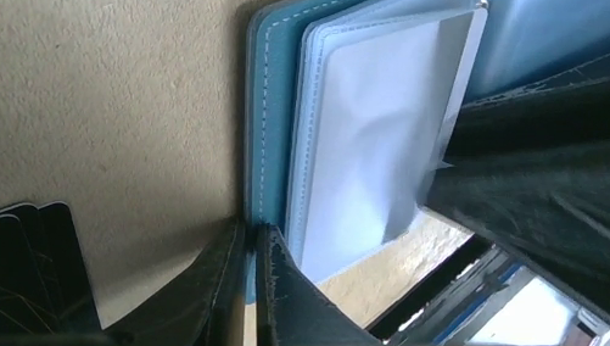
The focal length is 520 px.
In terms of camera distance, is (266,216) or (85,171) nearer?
(85,171)

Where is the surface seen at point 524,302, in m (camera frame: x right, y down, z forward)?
(0.183, 0.108, 0.454)

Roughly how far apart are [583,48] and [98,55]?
0.159 m

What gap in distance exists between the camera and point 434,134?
16.4cm

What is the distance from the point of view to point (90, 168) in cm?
10.8

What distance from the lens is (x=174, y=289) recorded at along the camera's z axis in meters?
0.093

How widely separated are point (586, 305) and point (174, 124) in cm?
13.2

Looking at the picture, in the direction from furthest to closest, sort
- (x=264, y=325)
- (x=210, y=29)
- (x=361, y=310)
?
(x=361, y=310) → (x=210, y=29) → (x=264, y=325)

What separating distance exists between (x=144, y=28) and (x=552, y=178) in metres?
0.112

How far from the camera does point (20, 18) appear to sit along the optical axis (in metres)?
0.082

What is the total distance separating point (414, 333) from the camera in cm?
31.3

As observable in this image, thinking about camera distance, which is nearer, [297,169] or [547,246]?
[297,169]

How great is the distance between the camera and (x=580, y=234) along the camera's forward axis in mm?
155

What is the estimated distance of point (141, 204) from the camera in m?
0.123

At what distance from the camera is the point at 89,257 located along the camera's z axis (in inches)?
4.82

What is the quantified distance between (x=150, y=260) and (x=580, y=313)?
27.61 inches

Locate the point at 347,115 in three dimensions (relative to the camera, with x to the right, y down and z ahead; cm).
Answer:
(1.1, -1.5, 13.6)

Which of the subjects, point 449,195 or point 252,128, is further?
point 449,195

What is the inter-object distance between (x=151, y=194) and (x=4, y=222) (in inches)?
1.29

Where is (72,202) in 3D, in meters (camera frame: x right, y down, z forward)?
(-0.050, 0.006, 0.110)

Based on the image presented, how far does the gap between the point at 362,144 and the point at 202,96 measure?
50 mm

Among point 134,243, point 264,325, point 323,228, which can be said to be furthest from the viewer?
point 323,228

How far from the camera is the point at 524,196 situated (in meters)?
0.151
